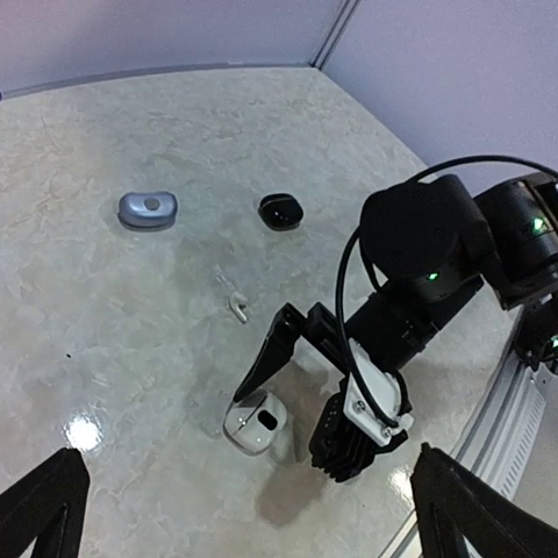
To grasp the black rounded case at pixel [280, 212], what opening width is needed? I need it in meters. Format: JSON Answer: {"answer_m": 0.057}
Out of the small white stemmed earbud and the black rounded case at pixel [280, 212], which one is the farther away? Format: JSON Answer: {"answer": "black rounded case"}
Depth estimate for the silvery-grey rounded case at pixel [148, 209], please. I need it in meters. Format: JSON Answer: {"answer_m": 0.394}
